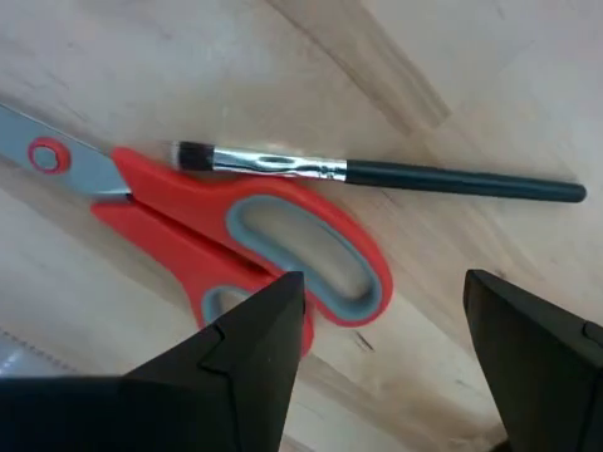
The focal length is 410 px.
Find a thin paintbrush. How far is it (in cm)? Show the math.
Pixel: (382, 170)
Edge pixels: (175, 155), (586, 191)
Apparent size = sqrt((586 - 175)^2 + (191 - 155)^2) = 413 px
Physical size: about 13.6 cm
Depth = focal length * physical size / apparent size = 410 * 13.6 / 413 = 13.5 cm
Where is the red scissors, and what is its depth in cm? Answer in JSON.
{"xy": [238, 245], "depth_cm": 13.6}
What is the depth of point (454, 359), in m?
0.172
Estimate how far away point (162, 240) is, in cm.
13.3
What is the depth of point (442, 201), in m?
0.142
